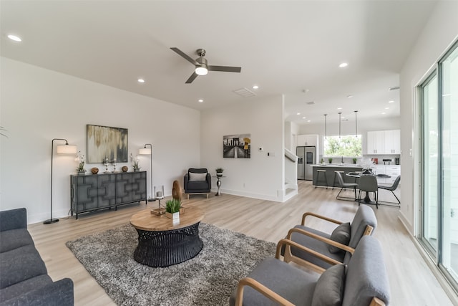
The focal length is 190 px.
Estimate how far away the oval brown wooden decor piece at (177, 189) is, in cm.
279.9
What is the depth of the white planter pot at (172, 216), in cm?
242.2
